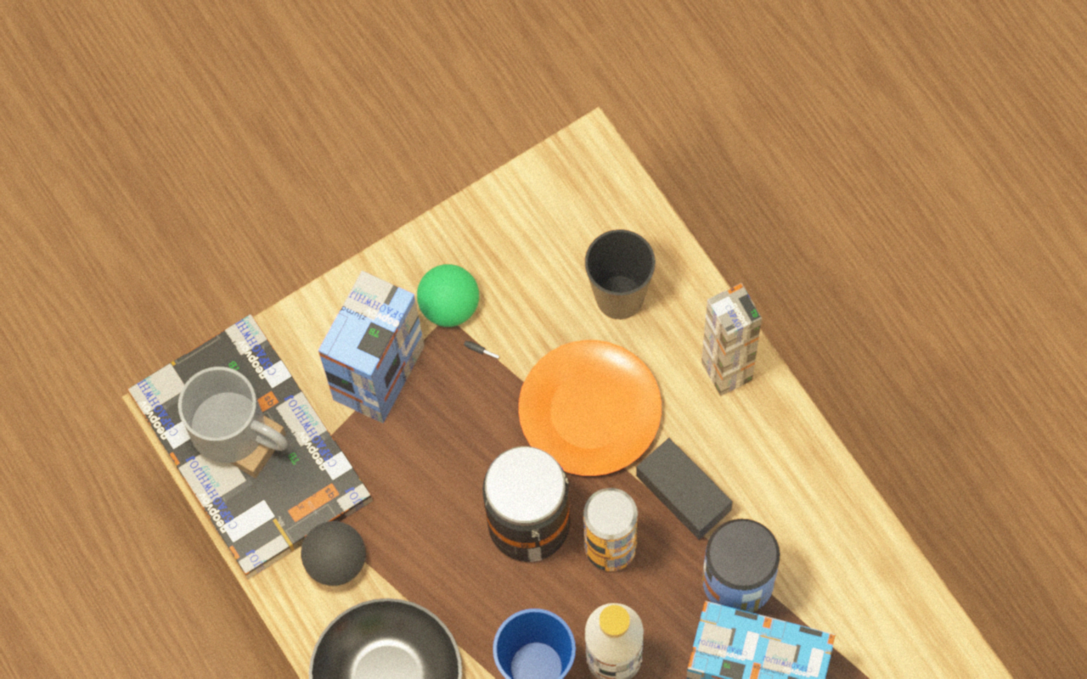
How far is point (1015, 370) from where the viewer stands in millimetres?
3587

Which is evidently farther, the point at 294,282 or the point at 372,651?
the point at 294,282

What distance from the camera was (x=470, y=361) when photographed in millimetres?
2927

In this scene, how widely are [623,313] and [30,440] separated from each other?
1021mm

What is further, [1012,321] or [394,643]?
[1012,321]

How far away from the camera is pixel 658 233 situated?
9.747 ft

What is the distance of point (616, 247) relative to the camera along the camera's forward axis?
289.1 cm

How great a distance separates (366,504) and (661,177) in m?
0.96

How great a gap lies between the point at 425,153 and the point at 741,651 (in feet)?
3.85

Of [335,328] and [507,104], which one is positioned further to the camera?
[507,104]

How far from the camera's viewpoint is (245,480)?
9.398 feet

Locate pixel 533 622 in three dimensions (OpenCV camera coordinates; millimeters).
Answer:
(-10, 284, 2770)

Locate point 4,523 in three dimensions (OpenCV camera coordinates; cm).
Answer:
(-69.4, 23.7, 355.0)

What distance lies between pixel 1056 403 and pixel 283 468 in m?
1.17

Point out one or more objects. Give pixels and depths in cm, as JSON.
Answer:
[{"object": "bottle", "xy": [614, 642], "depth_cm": 268.3}, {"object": "plate", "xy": [590, 406], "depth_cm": 290.2}]

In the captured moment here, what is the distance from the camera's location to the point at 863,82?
146.71 inches

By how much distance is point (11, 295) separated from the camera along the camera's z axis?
11.985ft

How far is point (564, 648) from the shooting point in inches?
109.36
